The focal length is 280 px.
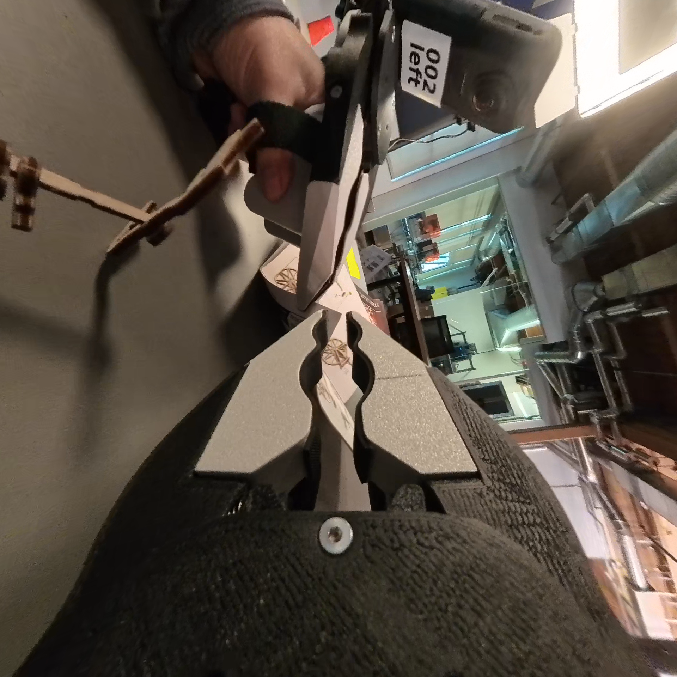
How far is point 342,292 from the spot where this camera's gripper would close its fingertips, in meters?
0.132

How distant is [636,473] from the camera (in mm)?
3340

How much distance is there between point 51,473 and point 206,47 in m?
0.206

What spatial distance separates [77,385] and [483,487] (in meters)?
0.114

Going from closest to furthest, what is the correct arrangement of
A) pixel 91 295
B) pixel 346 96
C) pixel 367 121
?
pixel 91 295, pixel 346 96, pixel 367 121

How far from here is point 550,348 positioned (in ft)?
15.848

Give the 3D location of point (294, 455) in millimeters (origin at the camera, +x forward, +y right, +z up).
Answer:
(69, -11, -28)

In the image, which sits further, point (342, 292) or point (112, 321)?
point (342, 292)

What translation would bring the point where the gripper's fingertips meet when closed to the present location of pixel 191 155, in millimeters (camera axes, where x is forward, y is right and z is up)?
(8, -83, 91)

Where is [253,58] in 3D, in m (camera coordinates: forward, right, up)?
(0.147, -0.044, 0.145)

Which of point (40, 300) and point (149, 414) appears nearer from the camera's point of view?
point (40, 300)

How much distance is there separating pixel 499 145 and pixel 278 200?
19.478ft

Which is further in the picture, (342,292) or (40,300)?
(342,292)

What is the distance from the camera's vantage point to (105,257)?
0.103m

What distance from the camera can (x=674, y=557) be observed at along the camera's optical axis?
11.177 feet

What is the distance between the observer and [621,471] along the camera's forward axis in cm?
354.0

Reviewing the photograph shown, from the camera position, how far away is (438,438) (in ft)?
0.236

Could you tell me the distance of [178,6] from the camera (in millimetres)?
142

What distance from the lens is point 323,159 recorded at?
133 mm

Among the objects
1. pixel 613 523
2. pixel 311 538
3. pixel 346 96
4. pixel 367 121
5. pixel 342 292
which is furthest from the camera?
pixel 613 523

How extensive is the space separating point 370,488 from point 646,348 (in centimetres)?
495.5

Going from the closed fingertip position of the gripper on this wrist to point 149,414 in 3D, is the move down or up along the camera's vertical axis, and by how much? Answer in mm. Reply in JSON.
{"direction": "down", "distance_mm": 41}

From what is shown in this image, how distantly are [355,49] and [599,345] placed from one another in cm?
514.5

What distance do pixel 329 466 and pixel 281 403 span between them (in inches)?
6.85

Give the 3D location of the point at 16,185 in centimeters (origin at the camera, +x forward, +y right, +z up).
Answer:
(6.4, -7.2, 3.4)

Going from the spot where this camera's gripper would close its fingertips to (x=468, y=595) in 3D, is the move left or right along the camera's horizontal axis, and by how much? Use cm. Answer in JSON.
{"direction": "right", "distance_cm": 2.0}

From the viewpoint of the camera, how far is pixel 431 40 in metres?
0.151
